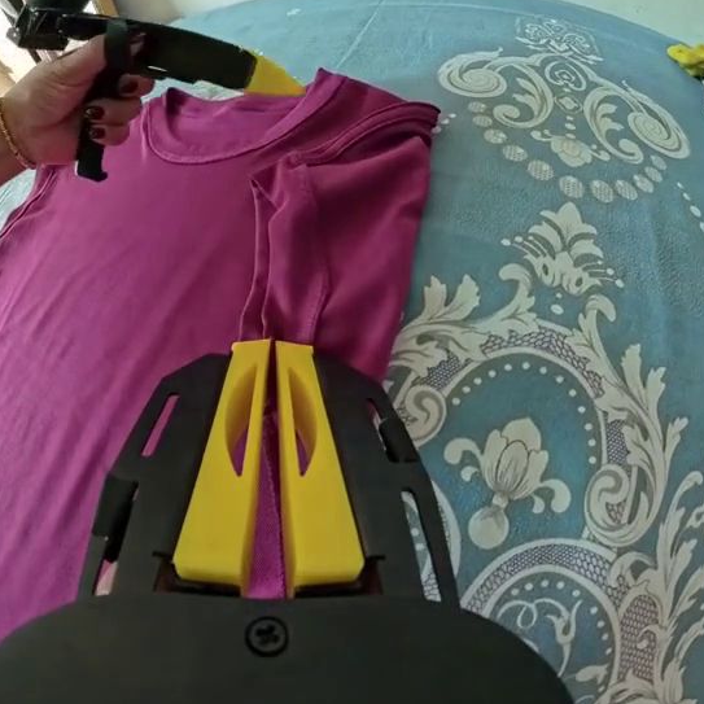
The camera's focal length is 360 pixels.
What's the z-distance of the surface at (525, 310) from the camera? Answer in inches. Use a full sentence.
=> The distance from the camera to the surface at (525, 310) is 7.0 inches.
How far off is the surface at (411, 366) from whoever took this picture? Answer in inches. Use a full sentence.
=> The depth of the surface at (411, 366) is 7.0 inches.
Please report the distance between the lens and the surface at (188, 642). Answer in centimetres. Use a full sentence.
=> The surface at (188, 642) appears at a camera distance of 3.8 centimetres.
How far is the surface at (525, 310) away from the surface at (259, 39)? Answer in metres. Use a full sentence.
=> The distance separating the surface at (525, 310) and the surface at (259, 39) is roughly 0.494 metres.
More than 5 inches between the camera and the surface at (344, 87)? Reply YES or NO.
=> YES
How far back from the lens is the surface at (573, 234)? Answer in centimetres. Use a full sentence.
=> The z-distance from the camera to the surface at (573, 234) is 19.2 centimetres.
